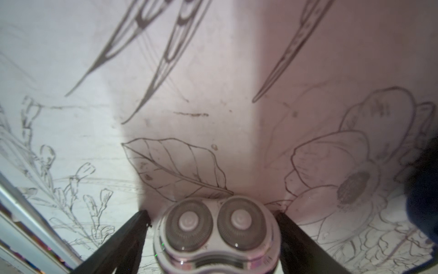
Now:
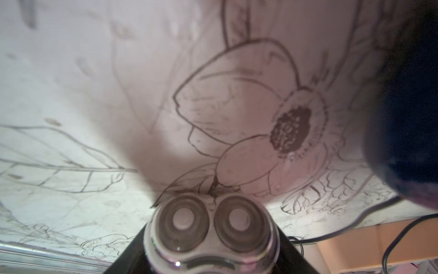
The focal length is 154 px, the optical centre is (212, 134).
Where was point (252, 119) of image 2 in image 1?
[332, 173]
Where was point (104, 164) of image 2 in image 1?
[216, 183]
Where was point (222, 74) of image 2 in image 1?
[328, 142]
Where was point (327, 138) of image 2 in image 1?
[375, 198]
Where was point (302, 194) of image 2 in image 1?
[341, 249]
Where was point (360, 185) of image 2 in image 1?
[391, 250]
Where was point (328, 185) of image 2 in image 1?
[364, 244]
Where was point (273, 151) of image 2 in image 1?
[335, 200]
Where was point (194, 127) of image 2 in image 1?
[294, 170]
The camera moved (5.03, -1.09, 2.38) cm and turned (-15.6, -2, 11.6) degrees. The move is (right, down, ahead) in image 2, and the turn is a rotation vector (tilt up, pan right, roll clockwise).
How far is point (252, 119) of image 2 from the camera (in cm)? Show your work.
Match in image 1: (332, 173)
Lens distortion: small
With the camera's turn undone = (332, 173) rotated by (15.6, 2, -11.6) degrees = (341, 105)
Disparity in x = 341 - 252 = 89 px
Pixels from centre = 341 - 212 = 129 px
Depth = (focal length * move right - pixels from centre * move ahead) / disparity = (154 * 5.03 - 129 * 2.38) / 89 = (774.62 - 307.02) / 89 = 467.6 / 89 = 5.3 cm
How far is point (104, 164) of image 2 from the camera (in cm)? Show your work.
Match in image 1: (216, 183)
Lens distortion: small
With the camera's turn undone = (216, 183) rotated by (15.6, 2, -11.6) degrees = (226, 138)
Disparity in x = 226 - 104 = 122 px
Pixels from centre = 226 - 212 = 14 px
Depth = (focal length * move right - pixels from centre * move ahead) / disparity = (154 * 5.03 - 14 * 2.38) / 122 = (774.62 - 33.32) / 122 = 741.3 / 122 = 6.1 cm
